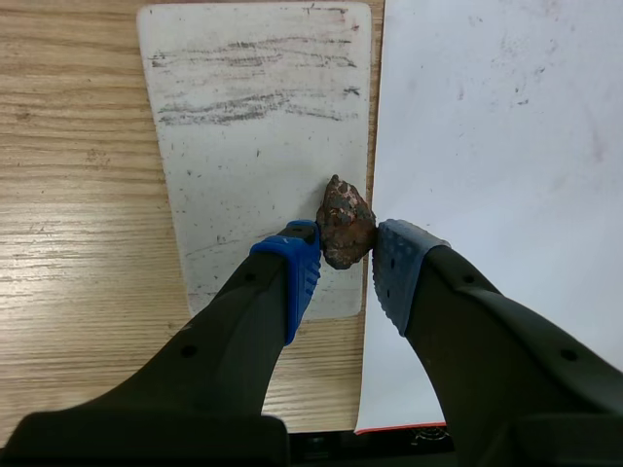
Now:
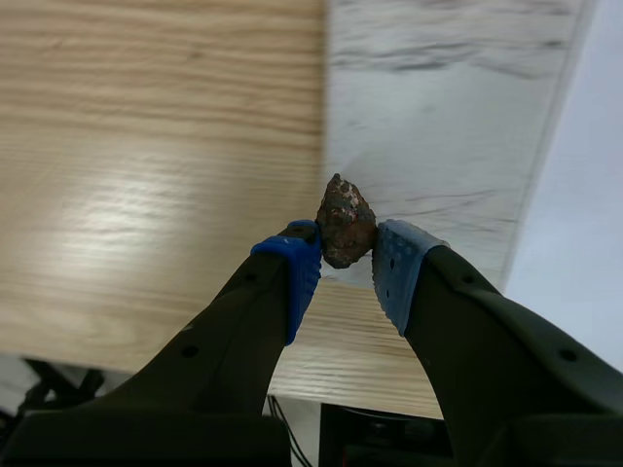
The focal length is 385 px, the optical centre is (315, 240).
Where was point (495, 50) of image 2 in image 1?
[303, 98]
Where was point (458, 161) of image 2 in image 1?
[295, 196]
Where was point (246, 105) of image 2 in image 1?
[88, 161]
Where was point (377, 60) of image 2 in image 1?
[199, 114]
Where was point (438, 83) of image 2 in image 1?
[260, 130]
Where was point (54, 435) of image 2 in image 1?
on the gripper
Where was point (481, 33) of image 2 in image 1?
[287, 85]
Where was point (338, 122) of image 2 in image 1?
[175, 172]
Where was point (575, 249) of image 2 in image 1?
hidden
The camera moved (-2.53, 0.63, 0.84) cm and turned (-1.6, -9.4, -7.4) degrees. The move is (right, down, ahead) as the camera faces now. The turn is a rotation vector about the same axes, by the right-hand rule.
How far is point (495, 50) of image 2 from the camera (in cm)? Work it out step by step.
In image 1: (303, 98)
Lens distortion: small
Without the rotation = (303, 98) rotated by (1.6, 9.4, 7.4) degrees = (386, 88)
Disparity in x = 386 - 495 = -109 px
Pixels from centre = 386 - 315 = 71 px
Depth = (focal length * move right - pixels from centre * move ahead) / disparity = (385 * (-2.53) - 71 * 0.84) / (-109) = (-974.05 - 59.64) / (-109) = -1033.69 / (-109) = 9.5 cm
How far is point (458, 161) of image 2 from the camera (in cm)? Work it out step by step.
In image 1: (295, 196)
Lens distortion: small
Without the rotation = (295, 196) rotated by (1.6, 9.4, 7.4) degrees = (365, 187)
Disparity in x = 365 - 458 = -93 px
Pixels from centre = 365 - 315 = 50 px
Depth = (focal length * move right - pixels from centre * move ahead) / disparity = (385 * (-2.53) - 50 * 0.84) / (-93) = (-974.05 - 42) / (-93) = -1016.05 / (-93) = 10.9 cm
